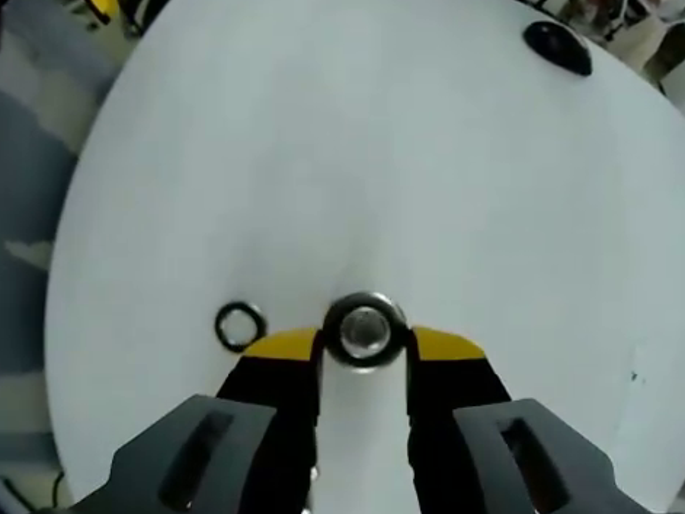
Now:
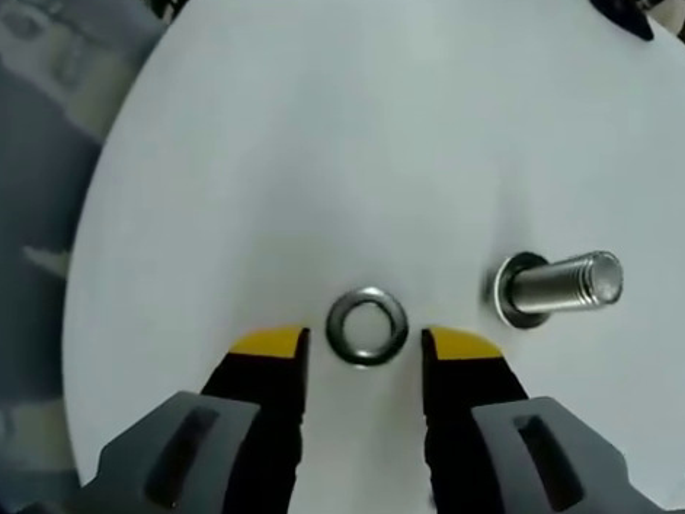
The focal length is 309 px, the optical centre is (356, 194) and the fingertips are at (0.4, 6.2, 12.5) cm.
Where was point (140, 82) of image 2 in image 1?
[113, 95]
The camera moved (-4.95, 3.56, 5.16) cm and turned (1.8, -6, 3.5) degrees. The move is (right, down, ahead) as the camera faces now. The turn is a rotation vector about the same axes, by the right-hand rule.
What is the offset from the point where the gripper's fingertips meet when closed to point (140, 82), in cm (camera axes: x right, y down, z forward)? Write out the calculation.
Same point in image 1: (113, 95)
Lens distortion: too large to triangulate
Depth: about 17.1 cm
Right of the camera: about -15.5 cm
Down from the camera: about -8.0 cm
From the fingertips = (right, down, depth) - fingertips = (-15.5, -8.0, 17.1) - (0.4, 6.2, 12.5) = (-15.9, -14.2, 4.6) cm
Would closing now pinch that exact spot? no
